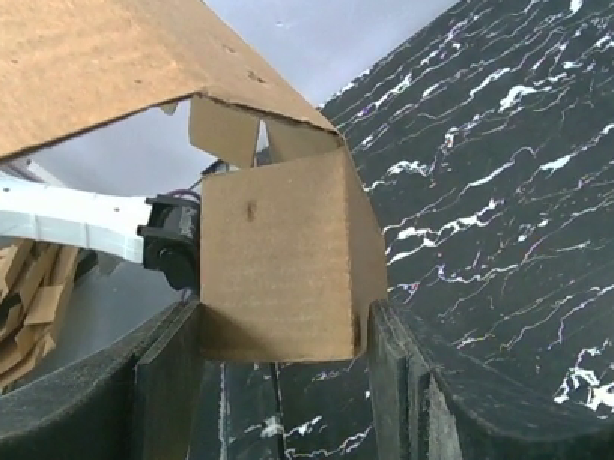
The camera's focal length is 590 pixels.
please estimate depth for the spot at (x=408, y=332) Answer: 11.6 centimeters
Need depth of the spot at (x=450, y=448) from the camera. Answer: 7.7 centimeters
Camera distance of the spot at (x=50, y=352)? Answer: 100.0 centimeters
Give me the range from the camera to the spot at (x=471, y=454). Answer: 6.8 centimeters
